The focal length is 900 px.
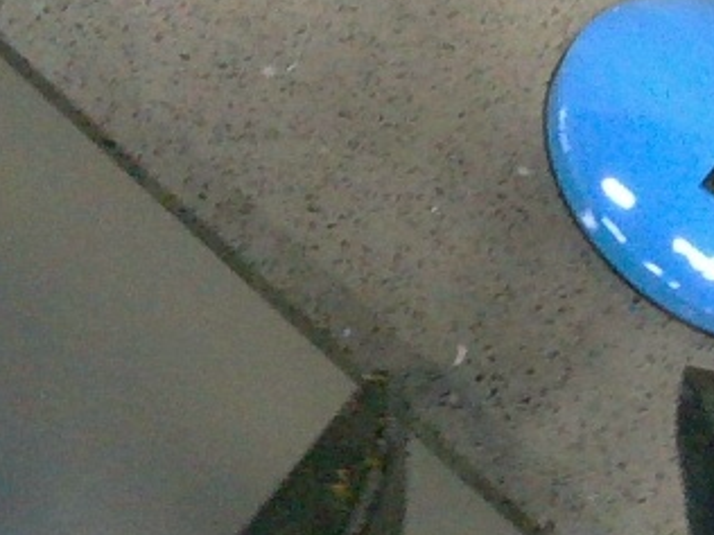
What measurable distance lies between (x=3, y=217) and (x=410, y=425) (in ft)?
0.39

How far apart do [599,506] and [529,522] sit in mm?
21

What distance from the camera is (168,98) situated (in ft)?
0.91

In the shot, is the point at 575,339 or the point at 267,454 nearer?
the point at 267,454

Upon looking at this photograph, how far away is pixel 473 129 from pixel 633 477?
0.12 metres

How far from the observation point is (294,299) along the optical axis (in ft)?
0.83

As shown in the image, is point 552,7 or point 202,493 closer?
point 202,493

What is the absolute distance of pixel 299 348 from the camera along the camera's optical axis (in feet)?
0.79

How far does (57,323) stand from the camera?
232mm

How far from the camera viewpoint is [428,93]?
11.56 inches

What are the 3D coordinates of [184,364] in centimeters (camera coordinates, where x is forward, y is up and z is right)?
(23.3, -2.4, -4.3)

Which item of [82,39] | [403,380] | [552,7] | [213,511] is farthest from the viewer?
[552,7]

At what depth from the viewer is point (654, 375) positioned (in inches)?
10.21

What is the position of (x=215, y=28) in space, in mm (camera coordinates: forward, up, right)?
(292, 78, -45)

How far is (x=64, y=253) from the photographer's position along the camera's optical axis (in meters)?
0.24

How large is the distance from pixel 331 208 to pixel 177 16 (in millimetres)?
84

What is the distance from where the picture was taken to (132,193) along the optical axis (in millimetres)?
253

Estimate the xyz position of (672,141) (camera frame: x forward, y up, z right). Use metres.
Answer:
(0.271, 0.039, 0.098)

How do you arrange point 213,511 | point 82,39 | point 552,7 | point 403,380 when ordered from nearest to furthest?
point 213,511 → point 403,380 → point 82,39 → point 552,7

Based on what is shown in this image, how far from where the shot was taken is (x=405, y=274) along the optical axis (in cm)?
26.2

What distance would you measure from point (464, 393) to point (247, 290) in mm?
65

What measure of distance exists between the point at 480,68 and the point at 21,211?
0.496ft

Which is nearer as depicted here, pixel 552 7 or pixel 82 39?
pixel 82 39
